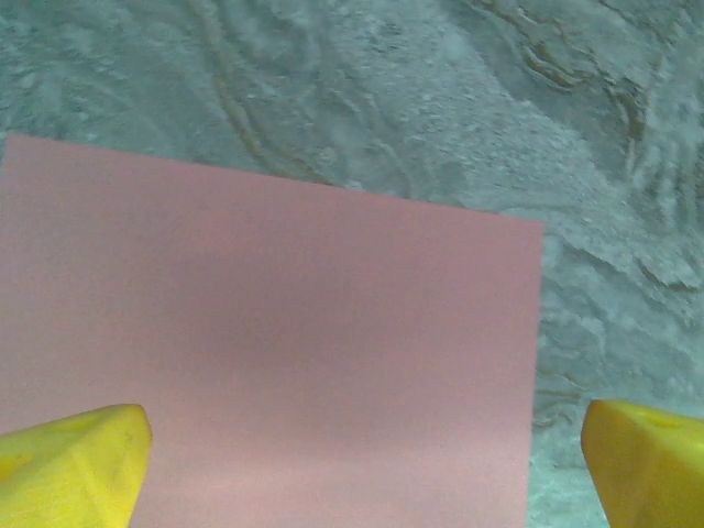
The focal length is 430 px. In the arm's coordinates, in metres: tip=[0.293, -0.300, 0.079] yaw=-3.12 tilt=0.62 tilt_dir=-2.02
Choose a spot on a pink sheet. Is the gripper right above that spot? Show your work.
Pink sheet: at (276, 331)
Spot straight below the gripper: (309, 380)
Gap right in the picture ≈ -0.012 m
Gap up in the picture ≈ 0.018 m
Picture right, in the arm's axes = (cos(yaw), sin(yaw)) = (cos(-3.12), sin(-3.12)) = (-1.000, -0.022)
Picture up, in the arm's axes = (-sin(yaw), cos(yaw)) = (0.022, -1.000)
Move = gap right * picture right + gap up * picture up = -0.012 * (-1.000, -0.022) + 0.018 * (0.022, -1.000) = (0.012, -0.018) m
Goal = tip + move = (0.293, -0.300) + (0.012, -0.018) = (0.305, -0.318) m
Length of the move = sqrt(0.012^2 + (-0.018)^2) = 0.022 m
Lined up (within 0.02 m)? 0.022 >= 0.02, so no
